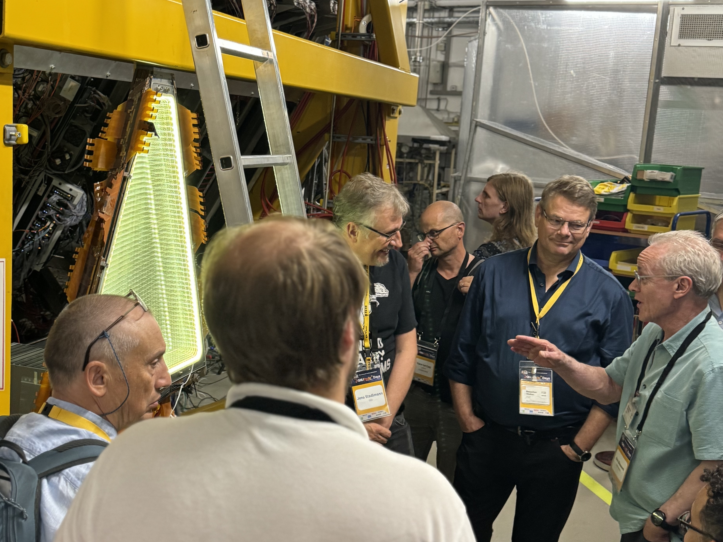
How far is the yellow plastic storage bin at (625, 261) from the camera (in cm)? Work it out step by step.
Opposite edges: (613, 274), (642, 247)
True size ≈ 30.5 cm
Size in pixels = √((642 - 613)² + (274 - 247)²) = 40 px
Focal length ≈ 780 px
Depth = focal length × true size / size in pixels = 780 × 30.5 / 40 = 594.8 cm
